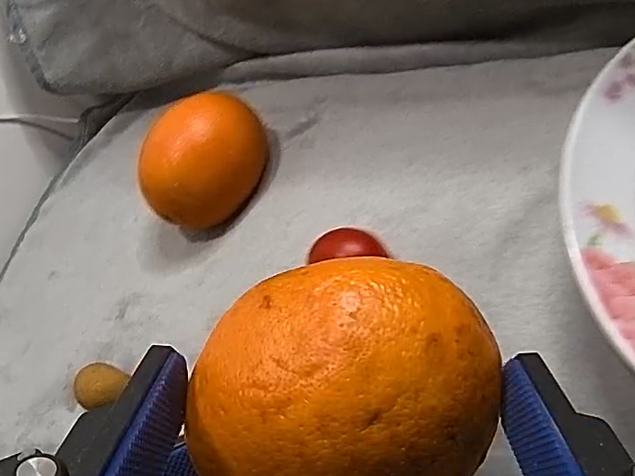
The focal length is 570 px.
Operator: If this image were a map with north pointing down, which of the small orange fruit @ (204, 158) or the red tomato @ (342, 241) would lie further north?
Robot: the red tomato
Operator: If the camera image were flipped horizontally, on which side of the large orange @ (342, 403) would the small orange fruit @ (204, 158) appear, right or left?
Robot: right
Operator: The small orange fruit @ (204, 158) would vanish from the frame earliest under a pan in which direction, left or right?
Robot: right
